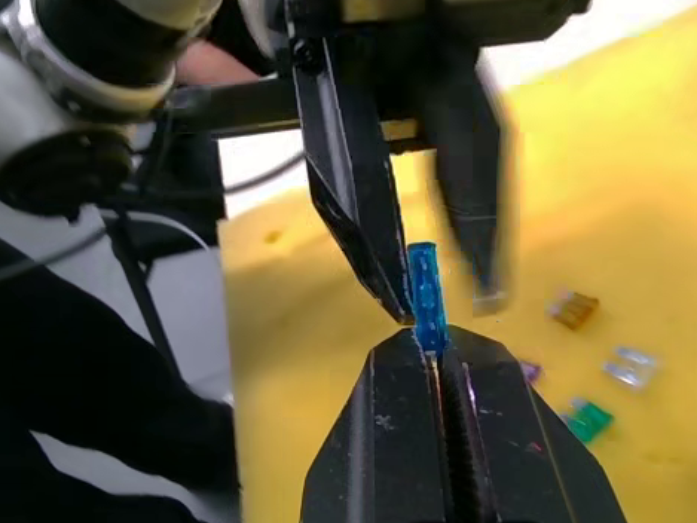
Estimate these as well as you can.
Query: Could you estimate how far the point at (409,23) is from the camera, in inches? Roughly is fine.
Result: 5 inches.
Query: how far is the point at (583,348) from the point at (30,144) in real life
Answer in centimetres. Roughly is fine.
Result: 26 centimetres.
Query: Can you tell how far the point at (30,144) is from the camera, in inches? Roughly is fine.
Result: 10 inches.
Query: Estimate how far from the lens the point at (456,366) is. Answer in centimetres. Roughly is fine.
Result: 8 centimetres.
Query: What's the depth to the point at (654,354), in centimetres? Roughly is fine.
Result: 24 centimetres.
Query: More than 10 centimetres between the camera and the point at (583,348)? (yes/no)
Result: Yes.
